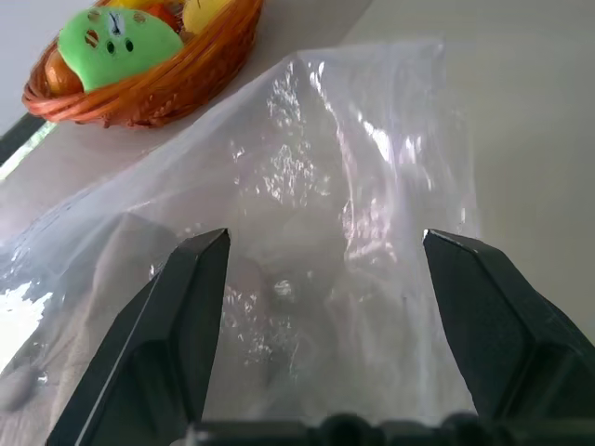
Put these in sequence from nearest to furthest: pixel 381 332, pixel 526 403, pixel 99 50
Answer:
pixel 526 403
pixel 381 332
pixel 99 50

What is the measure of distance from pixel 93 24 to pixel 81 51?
0.02m

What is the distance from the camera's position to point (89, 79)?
11.19 inches

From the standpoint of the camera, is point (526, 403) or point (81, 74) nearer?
point (526, 403)

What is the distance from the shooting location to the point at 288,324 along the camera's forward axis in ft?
0.57

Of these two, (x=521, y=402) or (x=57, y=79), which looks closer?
(x=521, y=402)

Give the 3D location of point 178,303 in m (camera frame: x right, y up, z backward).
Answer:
(-0.021, -0.014, -0.064)

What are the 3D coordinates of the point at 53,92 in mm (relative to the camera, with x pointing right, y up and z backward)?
(-223, 120, -332)

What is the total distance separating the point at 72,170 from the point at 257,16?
22.6 cm

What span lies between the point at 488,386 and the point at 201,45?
0.906 feet

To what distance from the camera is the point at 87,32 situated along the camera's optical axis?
28.1 centimetres

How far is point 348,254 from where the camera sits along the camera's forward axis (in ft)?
0.60

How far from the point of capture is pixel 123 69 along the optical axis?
284 millimetres

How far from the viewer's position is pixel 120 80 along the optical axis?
28.4 cm

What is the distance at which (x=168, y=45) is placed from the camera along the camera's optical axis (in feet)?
0.98

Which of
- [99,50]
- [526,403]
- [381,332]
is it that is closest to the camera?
[526,403]

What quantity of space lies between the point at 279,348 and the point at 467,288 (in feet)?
0.36

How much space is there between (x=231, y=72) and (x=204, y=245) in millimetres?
270

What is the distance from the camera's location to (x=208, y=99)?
1.040ft

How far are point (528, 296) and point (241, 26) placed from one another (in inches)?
11.31

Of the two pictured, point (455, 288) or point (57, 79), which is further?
point (57, 79)

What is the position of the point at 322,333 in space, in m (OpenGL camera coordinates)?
(0.011, -0.050, -0.166)

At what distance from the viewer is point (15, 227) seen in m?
0.34
